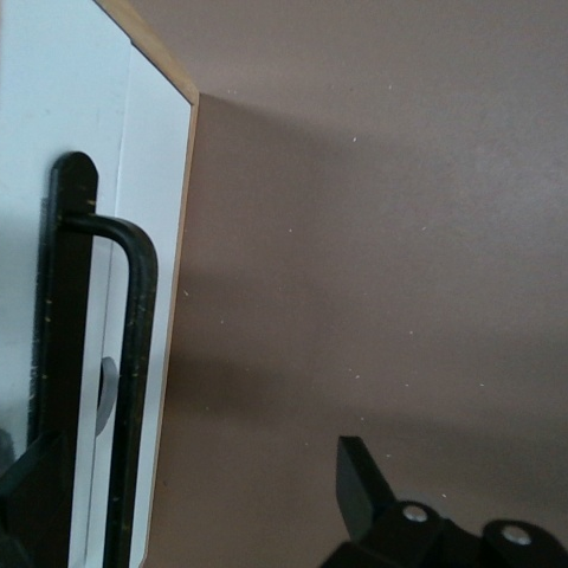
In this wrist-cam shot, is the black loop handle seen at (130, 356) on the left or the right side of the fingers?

left

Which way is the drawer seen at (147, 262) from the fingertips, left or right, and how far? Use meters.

left by 0.018

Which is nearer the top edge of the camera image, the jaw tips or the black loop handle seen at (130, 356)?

the black loop handle seen at (130, 356)

